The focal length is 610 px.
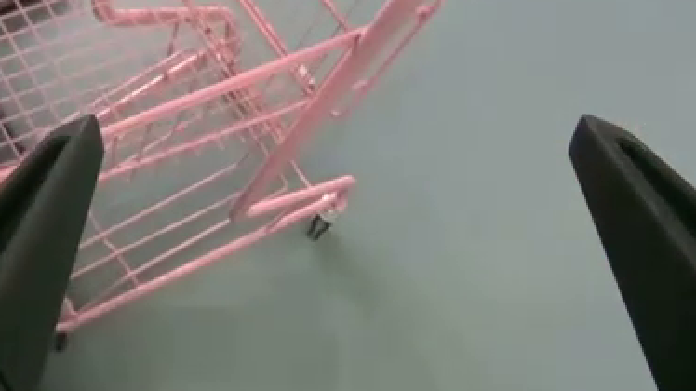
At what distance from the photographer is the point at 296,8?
133.5 centimetres

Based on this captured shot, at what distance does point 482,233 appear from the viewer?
51.27 inches

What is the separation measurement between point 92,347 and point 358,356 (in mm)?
470

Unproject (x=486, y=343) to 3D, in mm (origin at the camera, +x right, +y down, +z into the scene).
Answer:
(261, 283, 1222)

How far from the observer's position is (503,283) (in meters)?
1.275

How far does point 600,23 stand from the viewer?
158.4 centimetres

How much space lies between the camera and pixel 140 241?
3.528ft

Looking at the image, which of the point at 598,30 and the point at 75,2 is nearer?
the point at 75,2

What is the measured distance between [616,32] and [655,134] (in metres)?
0.286

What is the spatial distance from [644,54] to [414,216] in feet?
2.606

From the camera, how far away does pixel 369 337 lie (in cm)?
116.4

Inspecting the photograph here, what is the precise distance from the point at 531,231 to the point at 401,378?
425 mm

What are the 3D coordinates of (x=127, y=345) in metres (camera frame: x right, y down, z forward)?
(-0.380, 0.260, 1.041)

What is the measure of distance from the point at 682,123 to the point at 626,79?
16.5cm

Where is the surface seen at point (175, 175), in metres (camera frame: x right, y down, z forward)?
(-0.326, -0.035, 1.136)

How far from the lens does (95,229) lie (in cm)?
106.1

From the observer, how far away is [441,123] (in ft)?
4.438

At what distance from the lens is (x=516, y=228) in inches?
52.22

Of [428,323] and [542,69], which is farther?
[542,69]

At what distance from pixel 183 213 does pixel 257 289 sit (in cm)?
19.8
